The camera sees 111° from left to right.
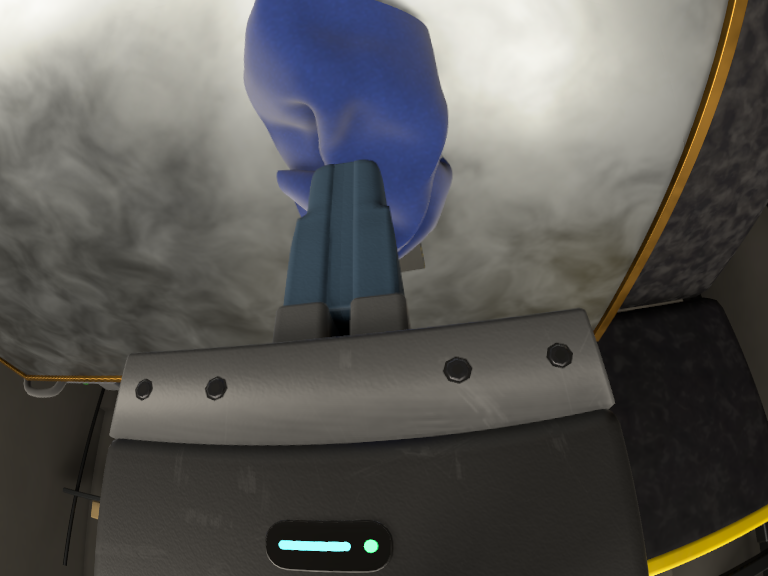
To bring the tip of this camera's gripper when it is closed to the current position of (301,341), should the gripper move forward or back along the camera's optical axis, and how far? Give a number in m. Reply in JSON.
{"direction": "back", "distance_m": 0.057}

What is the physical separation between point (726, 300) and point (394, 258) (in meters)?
2.398

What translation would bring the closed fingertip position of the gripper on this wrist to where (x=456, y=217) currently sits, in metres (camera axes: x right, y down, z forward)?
(0.058, -0.021, 0.135)

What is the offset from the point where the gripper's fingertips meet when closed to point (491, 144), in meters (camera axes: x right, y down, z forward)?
(0.072, -0.057, 0.087)

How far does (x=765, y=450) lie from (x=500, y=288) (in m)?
1.001

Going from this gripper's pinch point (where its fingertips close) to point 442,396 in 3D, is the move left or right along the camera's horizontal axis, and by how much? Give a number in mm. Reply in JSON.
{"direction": "right", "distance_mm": 19}

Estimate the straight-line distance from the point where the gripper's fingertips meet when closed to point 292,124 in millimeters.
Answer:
86

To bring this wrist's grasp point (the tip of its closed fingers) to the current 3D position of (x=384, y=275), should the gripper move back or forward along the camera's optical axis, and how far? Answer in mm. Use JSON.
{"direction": "back", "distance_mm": 43}

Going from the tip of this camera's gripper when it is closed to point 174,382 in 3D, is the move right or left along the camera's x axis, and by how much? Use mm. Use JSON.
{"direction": "left", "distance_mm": 32}

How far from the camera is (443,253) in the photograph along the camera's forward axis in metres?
0.294

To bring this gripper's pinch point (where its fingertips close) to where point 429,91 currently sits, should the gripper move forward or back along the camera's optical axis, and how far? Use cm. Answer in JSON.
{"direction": "forward", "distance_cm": 2.5}

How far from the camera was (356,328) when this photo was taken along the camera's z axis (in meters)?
0.077

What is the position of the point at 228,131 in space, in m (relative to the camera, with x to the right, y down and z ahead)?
(-0.087, -0.088, 0.199)

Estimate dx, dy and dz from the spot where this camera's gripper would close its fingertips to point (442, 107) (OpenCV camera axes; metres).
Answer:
(0.035, -0.052, 0.030)

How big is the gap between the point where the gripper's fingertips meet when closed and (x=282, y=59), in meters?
0.071

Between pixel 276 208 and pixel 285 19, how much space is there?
0.137 meters

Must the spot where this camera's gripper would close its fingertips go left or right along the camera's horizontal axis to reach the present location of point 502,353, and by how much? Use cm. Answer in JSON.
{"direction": "right", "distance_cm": 2.9}

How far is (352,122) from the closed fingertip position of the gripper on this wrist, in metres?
0.054

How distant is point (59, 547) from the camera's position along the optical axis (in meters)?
1.424

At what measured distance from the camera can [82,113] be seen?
0.561 ft
